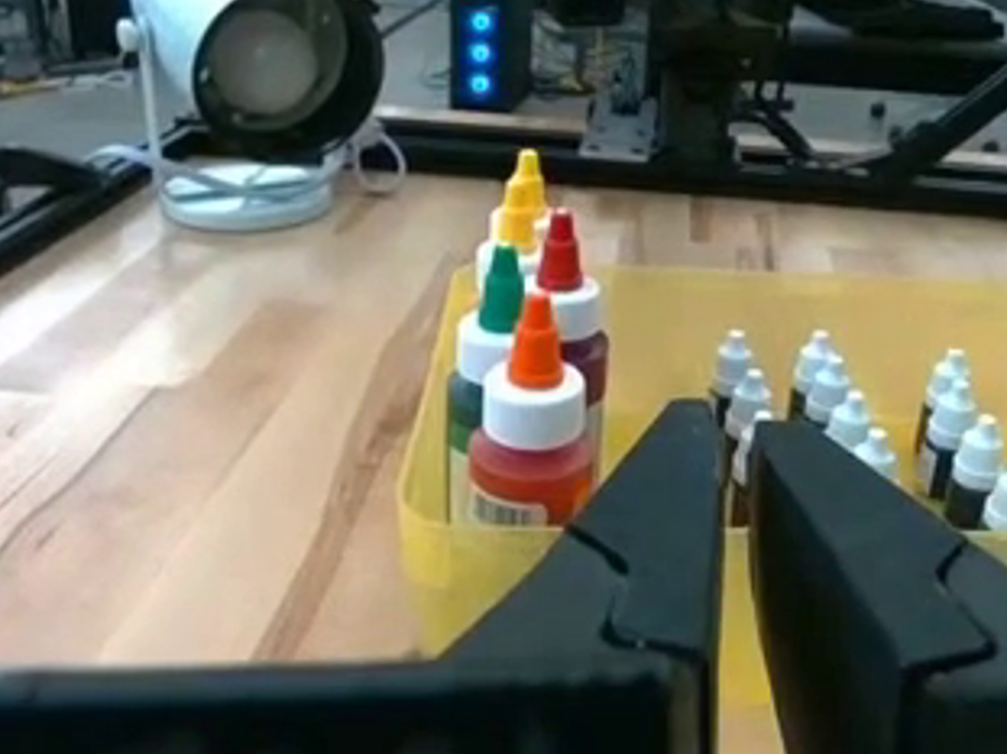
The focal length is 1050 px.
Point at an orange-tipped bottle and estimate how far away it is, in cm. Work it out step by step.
Location: (529, 451)
Edges: (484, 409), (584, 409)
Size in the image = 584 - 484 = 100 px
True size ≈ 2.6 cm
Distance from the camera = focal length × true size / size in the image = 1050 × 2.6 / 100 = 27.3 cm
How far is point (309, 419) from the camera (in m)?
0.40
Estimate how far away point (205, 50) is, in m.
0.57
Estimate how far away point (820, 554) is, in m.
0.07
